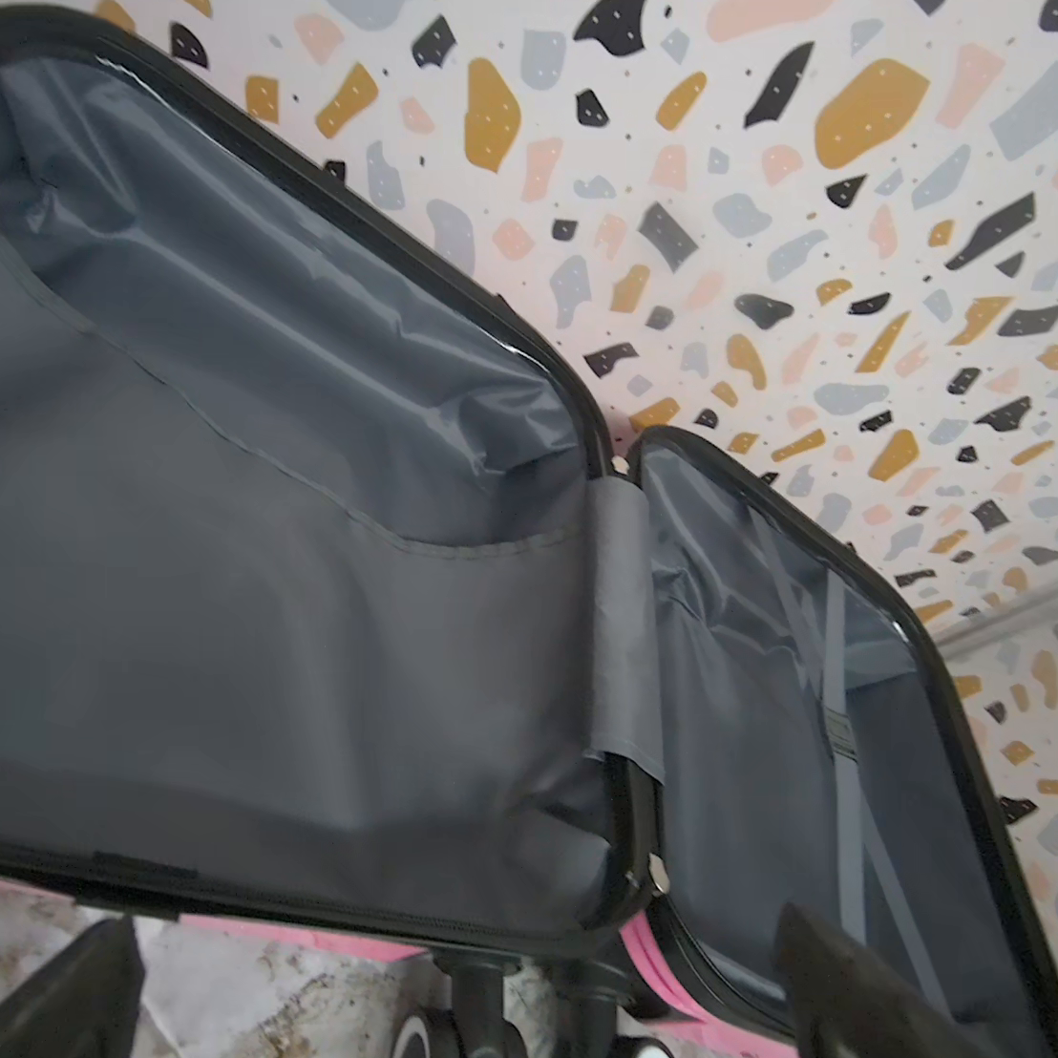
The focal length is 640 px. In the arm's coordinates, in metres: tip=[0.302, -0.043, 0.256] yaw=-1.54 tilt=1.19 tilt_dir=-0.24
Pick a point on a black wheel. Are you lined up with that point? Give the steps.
Black wheel: at (426, 1050)
Going straight down, the gripper lands at: (126, 1041)
Gap right in the picture ≈ 0.123 m
Gap up in the picture ≈ -0.002 m
Picture right, in the arm's axes = (cos(yaw), sin(yaw)) = (cos(-1.54), sin(-1.54)) = (0.031, -1.000)
Picture up, in the arm's axes = (-sin(yaw), cos(yaw)) = (1.000, 0.031)
Move = gap right × picture right + gap up × picture up = 0.123 × (0.031, -1.000) + (-0.002) × (1.000, 0.031) = (0.002, -0.123) m
Goal = tip + move = (0.302, -0.043) + (0.002, -0.123) = (0.304, -0.166) m
Length of the move = √(0.002² + (-0.123)²) = 0.123 m
Lined up (within 0.02 m)? 0.123 ≥ 0.02, so no
